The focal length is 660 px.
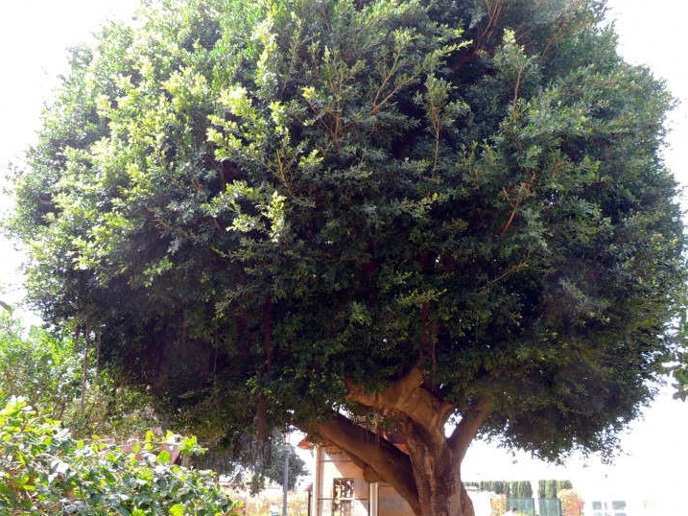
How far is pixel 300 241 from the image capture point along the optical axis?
866cm

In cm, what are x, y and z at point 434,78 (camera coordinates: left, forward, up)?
(-119, 868, 238)

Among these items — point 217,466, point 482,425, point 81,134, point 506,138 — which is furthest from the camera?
point 217,466

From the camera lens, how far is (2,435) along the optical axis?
5.10m

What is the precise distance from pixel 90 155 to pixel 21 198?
249 centimetres

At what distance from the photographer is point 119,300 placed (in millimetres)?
10721

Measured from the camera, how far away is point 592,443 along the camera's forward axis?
14.2m

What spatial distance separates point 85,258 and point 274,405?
12.3ft

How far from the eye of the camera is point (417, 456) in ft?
43.1

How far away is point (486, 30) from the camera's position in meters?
9.95

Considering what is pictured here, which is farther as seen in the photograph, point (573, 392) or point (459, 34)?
point (573, 392)

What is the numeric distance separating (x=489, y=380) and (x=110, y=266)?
20.1 feet

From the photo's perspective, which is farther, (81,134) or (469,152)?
(81,134)

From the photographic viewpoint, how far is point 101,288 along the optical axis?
10519 mm

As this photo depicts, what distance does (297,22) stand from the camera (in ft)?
28.2

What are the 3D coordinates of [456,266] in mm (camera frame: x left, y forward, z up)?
(-1698, 9952, -121)

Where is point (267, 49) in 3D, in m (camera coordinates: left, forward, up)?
(0.97, 8.37, 2.65)

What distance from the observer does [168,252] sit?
29.6 ft

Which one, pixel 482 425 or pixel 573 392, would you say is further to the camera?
pixel 482 425

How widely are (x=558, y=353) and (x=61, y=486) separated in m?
7.13

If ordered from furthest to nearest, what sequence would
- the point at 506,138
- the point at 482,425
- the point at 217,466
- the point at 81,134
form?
the point at 217,466 → the point at 482,425 → the point at 81,134 → the point at 506,138

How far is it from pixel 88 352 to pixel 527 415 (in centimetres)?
850

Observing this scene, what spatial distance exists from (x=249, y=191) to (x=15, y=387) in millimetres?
10496
